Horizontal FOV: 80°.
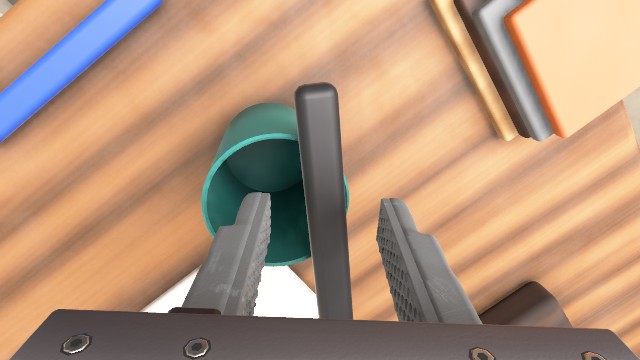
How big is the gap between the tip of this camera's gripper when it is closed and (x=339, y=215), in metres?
0.010

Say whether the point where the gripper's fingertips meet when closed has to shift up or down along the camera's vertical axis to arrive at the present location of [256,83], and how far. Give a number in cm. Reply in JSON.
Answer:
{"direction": "up", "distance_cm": 7.7}

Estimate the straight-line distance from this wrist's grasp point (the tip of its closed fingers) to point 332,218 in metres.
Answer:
0.008

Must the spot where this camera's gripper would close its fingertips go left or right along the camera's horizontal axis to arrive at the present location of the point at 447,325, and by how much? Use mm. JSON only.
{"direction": "right", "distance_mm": 23}

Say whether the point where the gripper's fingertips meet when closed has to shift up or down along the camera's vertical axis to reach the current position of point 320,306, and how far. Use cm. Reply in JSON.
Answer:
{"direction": "down", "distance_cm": 4.8}

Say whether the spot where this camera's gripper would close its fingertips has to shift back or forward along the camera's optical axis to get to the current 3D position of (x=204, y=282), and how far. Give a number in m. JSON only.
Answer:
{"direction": "back", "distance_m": 0.061}

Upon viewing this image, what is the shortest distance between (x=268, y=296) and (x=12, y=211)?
18.0cm

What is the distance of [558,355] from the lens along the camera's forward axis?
0.069m

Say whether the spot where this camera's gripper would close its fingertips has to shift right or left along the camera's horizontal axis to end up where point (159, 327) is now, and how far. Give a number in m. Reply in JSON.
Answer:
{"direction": "left", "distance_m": 0.032}

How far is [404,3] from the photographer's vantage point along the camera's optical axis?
238 mm

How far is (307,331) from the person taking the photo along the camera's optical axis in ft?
0.234

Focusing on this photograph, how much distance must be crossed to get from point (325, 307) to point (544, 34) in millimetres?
192

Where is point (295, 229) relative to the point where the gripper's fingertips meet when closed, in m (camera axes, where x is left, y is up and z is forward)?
(0.016, -0.012, 0.050)

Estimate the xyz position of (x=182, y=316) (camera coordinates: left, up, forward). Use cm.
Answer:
(2.6, -2.6, 7.3)

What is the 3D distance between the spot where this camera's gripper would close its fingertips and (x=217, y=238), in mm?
54

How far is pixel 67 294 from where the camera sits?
0.275 metres

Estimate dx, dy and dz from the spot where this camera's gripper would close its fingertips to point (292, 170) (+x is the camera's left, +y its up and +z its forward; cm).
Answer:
(2.1, 2.2, 9.5)

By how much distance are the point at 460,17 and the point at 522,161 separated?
0.126 metres

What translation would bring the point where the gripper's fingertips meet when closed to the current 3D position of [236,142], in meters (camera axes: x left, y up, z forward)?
(0.038, 0.032, 0.003)

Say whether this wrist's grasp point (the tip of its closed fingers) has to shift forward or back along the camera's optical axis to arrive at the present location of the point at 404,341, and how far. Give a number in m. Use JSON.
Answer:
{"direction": "back", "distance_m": 0.093}
